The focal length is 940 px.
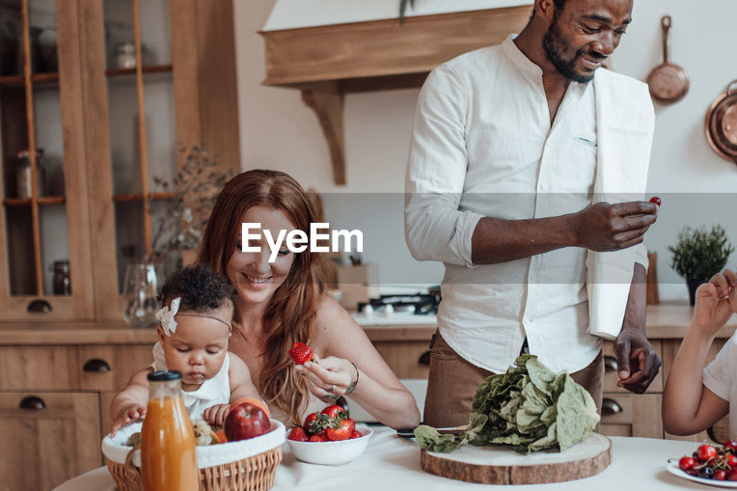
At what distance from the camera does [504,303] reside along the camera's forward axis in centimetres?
187

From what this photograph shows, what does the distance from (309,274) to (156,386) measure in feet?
2.24

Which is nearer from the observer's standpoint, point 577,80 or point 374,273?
point 577,80

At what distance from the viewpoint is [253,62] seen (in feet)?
10.7

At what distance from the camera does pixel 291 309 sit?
5.81ft

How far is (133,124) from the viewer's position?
315 centimetres

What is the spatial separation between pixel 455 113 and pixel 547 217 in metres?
0.30

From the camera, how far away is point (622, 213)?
5.31ft

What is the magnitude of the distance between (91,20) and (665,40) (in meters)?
1.83

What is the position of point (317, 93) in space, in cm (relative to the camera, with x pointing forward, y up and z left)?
(301, 49, 16)

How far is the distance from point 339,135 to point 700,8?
121 centimetres

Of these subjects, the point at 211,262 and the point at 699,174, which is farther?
the point at 699,174

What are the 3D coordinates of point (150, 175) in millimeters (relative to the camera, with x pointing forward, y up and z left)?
(3155, 235, 726)

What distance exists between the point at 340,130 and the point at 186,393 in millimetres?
1821

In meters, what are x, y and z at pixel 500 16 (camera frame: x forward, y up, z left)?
(2.61, 0.64, -0.37)

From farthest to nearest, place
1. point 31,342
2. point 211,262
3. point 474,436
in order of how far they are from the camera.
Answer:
point 31,342 > point 211,262 > point 474,436

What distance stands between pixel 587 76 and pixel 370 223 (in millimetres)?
1427

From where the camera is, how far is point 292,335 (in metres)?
1.78

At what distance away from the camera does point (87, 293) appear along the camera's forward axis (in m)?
3.13

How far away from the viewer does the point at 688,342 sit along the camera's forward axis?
64.3 inches

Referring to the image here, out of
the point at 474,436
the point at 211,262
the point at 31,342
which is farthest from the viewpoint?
the point at 31,342

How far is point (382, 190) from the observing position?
10.4ft

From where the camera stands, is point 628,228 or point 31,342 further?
point 31,342
